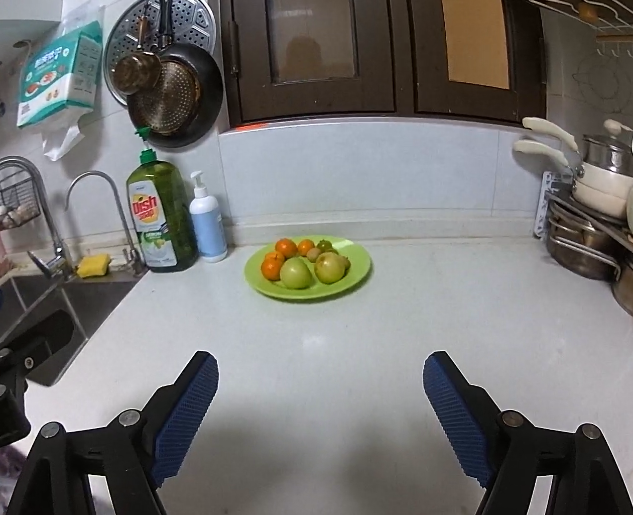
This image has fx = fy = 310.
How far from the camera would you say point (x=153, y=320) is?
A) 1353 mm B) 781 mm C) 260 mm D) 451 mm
D
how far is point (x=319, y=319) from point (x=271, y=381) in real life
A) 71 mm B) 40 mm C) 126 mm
C
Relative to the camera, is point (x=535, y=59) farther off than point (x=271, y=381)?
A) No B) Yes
B
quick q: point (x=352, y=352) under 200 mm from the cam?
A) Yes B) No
B
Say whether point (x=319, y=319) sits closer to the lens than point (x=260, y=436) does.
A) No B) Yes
A
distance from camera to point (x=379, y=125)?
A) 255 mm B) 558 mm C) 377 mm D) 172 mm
B
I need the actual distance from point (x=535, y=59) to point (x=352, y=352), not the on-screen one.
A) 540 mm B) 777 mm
B
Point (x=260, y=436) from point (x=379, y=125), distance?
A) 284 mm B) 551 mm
B
